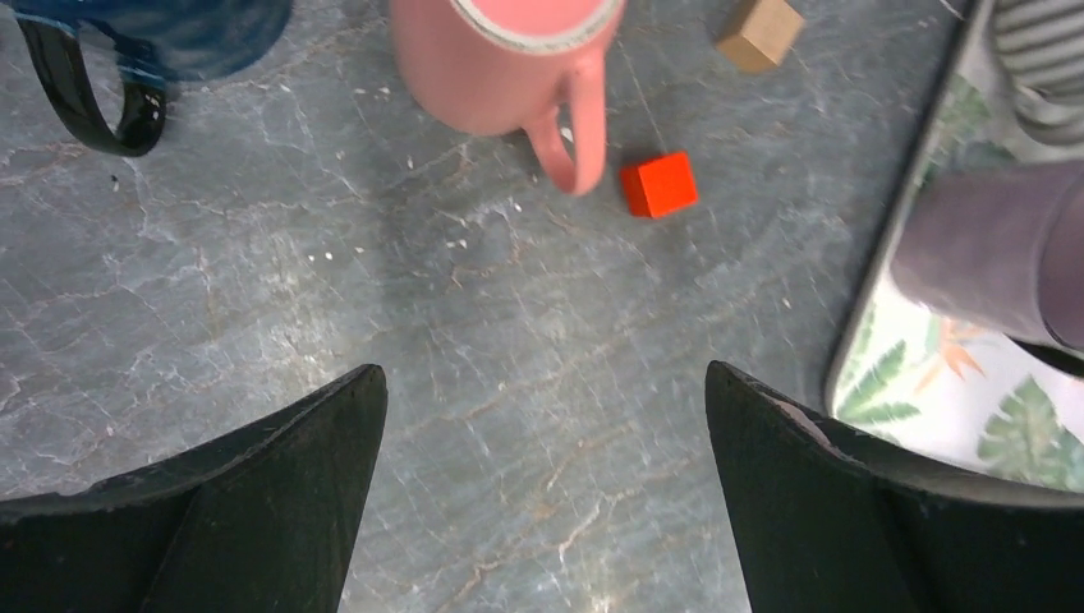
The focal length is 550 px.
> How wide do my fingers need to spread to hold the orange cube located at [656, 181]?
Somewhere near 0.032 m.
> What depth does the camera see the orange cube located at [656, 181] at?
It's roughly 0.255 m from the lens.
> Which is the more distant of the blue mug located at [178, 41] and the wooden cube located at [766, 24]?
Looks like the wooden cube.
